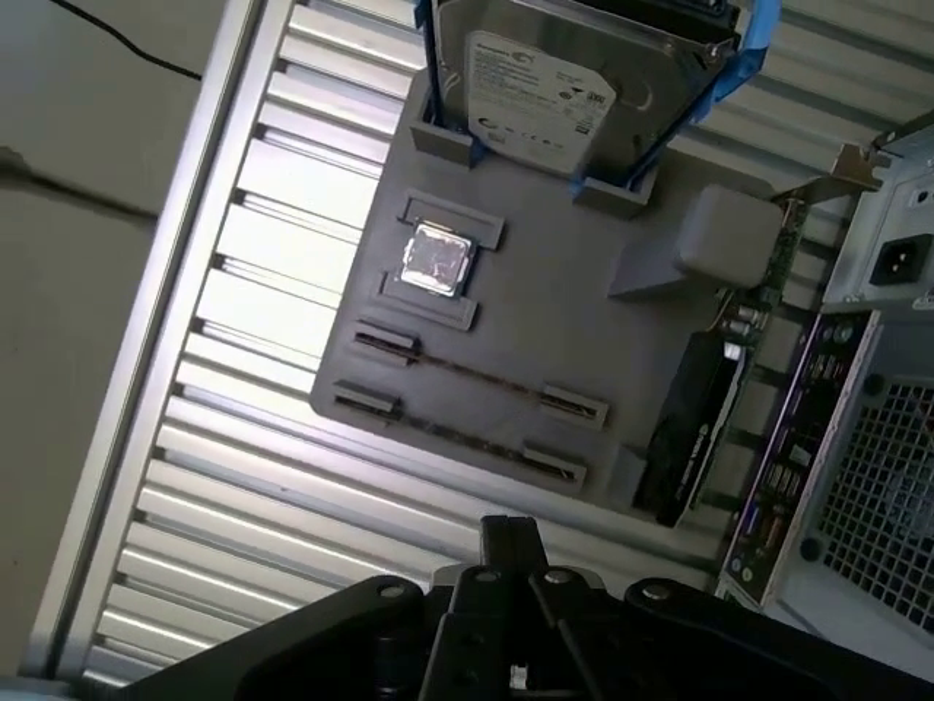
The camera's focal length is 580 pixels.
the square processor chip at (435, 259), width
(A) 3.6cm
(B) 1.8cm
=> (A)
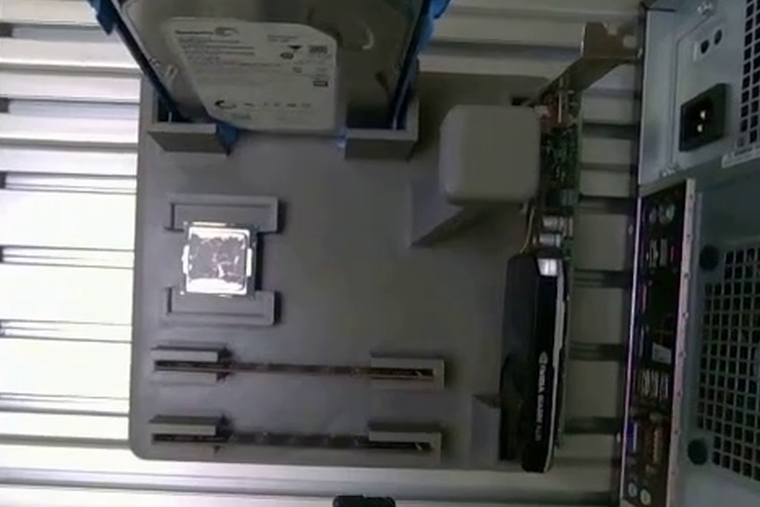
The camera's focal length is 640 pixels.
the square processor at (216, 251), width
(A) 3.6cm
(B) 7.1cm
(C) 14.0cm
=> (A)
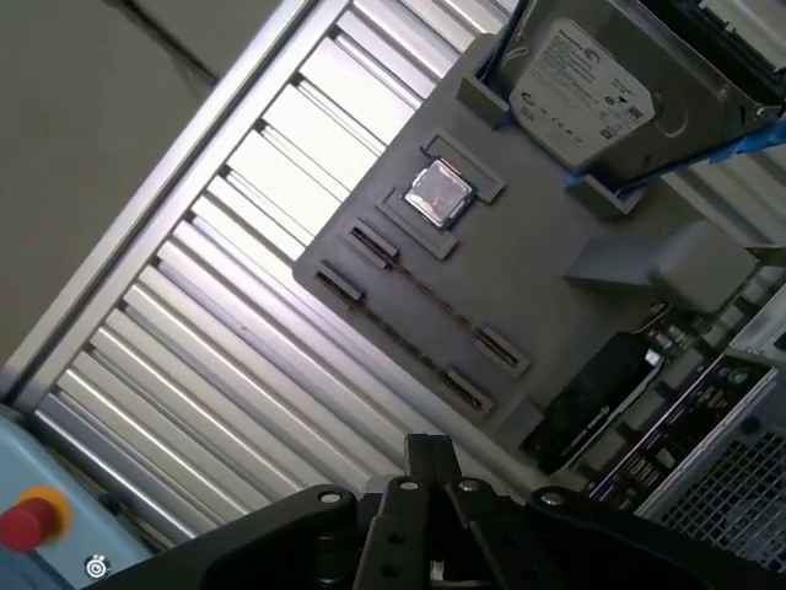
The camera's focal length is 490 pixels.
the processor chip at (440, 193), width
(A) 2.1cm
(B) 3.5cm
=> (B)
